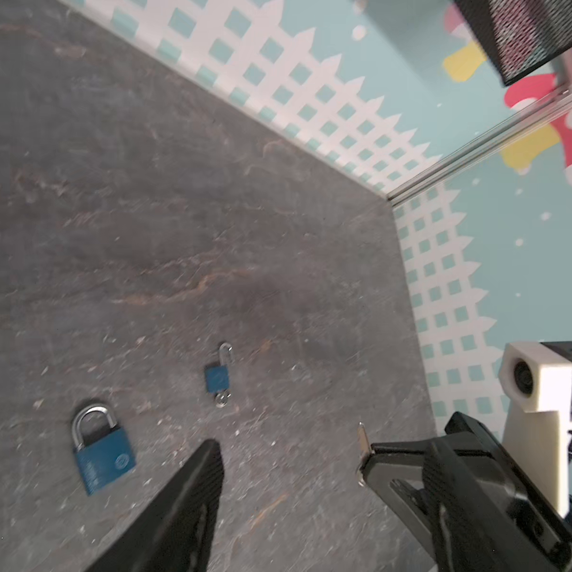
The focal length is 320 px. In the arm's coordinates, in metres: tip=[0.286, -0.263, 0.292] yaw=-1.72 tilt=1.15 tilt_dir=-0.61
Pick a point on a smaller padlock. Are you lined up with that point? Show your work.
Smaller padlock: pixel (215, 374)
Going straight down, the gripper lands at: (89, 462)
Gap right in the picture ≈ 0.099 m
Gap up in the picture ≈ 0.081 m
Picture right, in the arm's axes = (cos(yaw), sin(yaw)) = (cos(-1.72), sin(-1.72)) = (-0.149, -0.989)
Picture up, in the arm's axes = (-sin(yaw), cos(yaw)) = (0.989, -0.149)
Move = gap right × picture right + gap up × picture up = 0.099 × (-0.149, -0.989) + 0.081 × (0.989, -0.149) = (0.065, -0.110) m
Goal = tip + move = (0.286, -0.263) + (0.065, -0.110) = (0.351, -0.373) m
Length of the move = √(0.065² + (-0.110)²) = 0.128 m
Lined up (within 0.02 m)? 0.128 ≥ 0.02, so no
